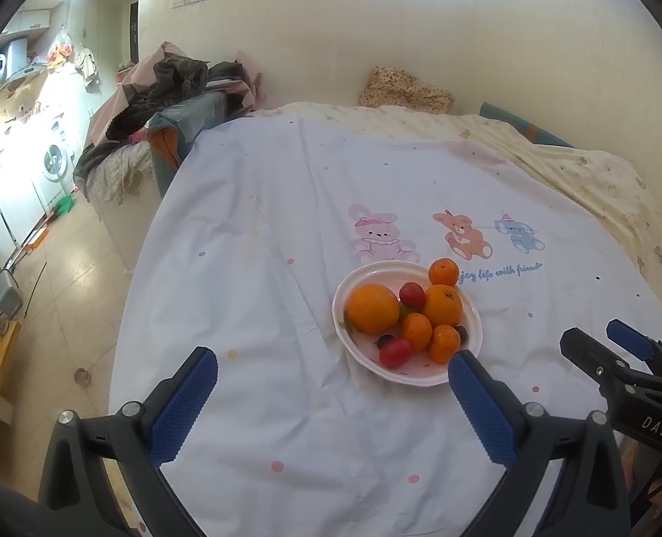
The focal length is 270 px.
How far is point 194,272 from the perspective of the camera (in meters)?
0.343

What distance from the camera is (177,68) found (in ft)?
1.784

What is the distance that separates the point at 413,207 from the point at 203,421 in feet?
1.675

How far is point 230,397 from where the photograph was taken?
0.231 meters

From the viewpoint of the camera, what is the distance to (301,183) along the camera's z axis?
21.27 inches

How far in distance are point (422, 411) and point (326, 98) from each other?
167.8 cm

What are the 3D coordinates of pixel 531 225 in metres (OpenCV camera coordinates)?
(0.491, -0.108, 0.533)

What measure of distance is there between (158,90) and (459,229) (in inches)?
34.38

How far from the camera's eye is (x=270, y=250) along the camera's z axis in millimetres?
396

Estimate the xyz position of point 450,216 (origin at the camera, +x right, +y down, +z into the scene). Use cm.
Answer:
(24.7, -10.9, 52.3)

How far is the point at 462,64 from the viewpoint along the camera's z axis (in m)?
1.319

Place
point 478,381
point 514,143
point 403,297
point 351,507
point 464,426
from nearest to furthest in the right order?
point 478,381, point 351,507, point 464,426, point 403,297, point 514,143

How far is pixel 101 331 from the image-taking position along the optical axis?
778 mm

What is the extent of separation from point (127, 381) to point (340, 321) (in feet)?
0.889

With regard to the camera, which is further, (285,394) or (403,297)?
(403,297)

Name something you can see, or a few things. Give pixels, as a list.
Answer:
- washing machine (54, 159)

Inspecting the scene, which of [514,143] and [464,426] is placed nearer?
[464,426]

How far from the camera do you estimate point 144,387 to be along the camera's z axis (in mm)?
222
